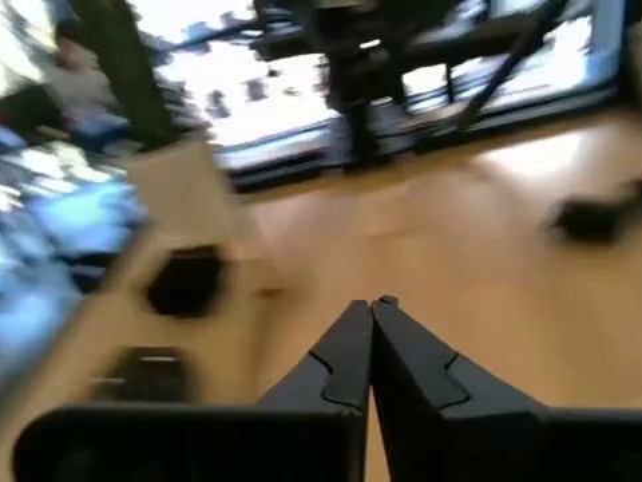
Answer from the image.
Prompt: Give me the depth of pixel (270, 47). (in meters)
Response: 1.140 m

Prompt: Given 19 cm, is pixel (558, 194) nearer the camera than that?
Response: no

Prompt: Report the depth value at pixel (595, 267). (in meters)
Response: 0.370 m

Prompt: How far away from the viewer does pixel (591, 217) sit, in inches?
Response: 15.9 in

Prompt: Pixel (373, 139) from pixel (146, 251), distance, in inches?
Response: 14.7 in

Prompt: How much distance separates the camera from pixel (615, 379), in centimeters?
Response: 28.4 cm

